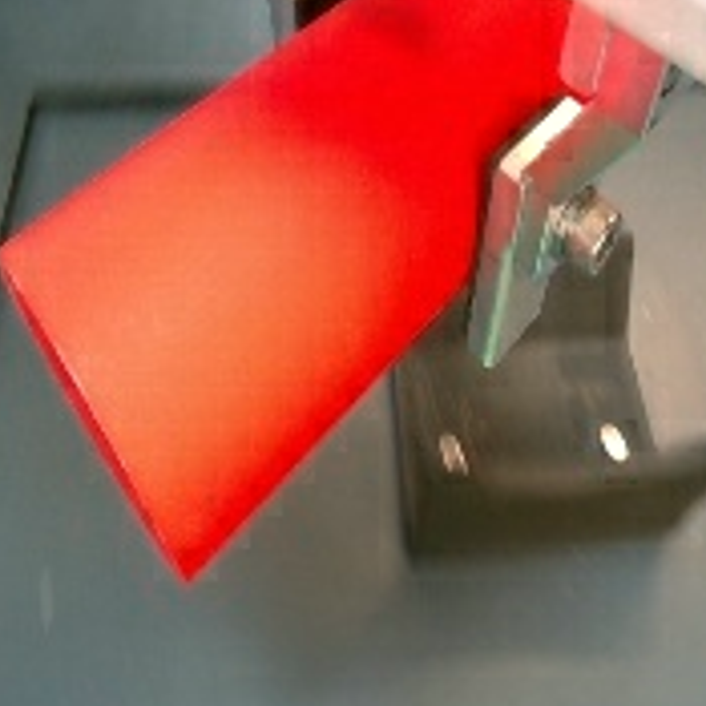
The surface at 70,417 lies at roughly 12 in from the camera.
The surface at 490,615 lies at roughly 11 in from the camera.
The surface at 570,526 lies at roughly 10 in from the camera.
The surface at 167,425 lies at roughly 4 in from the camera.
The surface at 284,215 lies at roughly 4 in from the camera.
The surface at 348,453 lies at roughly 12 in from the camera.
